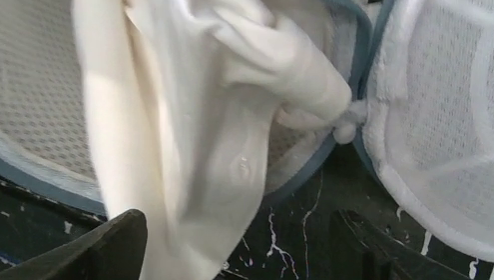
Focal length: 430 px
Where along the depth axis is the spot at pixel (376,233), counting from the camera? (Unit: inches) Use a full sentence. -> From the lens, the spot at pixel (376,233) is about 4.5in away.
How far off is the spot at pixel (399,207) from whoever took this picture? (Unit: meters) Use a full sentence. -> In this image, the depth of the spot at pixel (399,207) is roughly 0.213m.
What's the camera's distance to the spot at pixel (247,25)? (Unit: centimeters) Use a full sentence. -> The distance from the camera to the spot at pixel (247,25) is 9.8cm.
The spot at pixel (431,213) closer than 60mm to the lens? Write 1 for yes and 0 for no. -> 0
